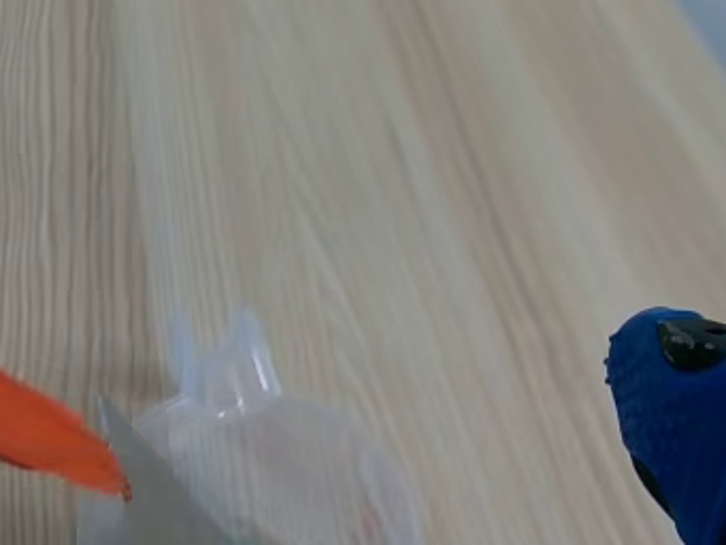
Measured from the camera, the farther of the surface at [680, 433] and the surface at [369, 433] is the surface at [369, 433].
Measured from the camera, the surface at [348, 488] is 328 mm away.
Of the two, the surface at [609, 216] and the surface at [139, 301], the one nearest the camera is the surface at [139, 301].
From the viewpoint of this photo, the surface at [301, 233] is 406 mm away.
The surface at [345, 507] is at a depth of 323 mm.
